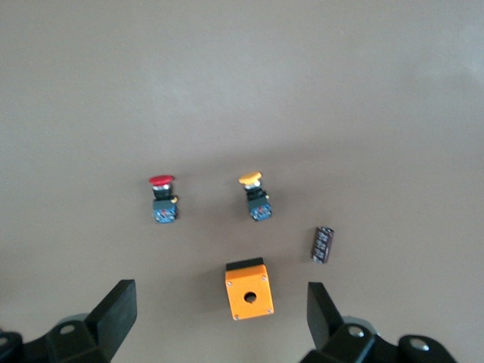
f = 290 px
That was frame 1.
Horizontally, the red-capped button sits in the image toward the left.
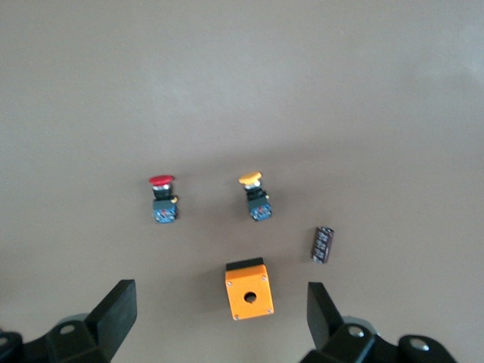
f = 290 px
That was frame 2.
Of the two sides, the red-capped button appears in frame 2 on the left.
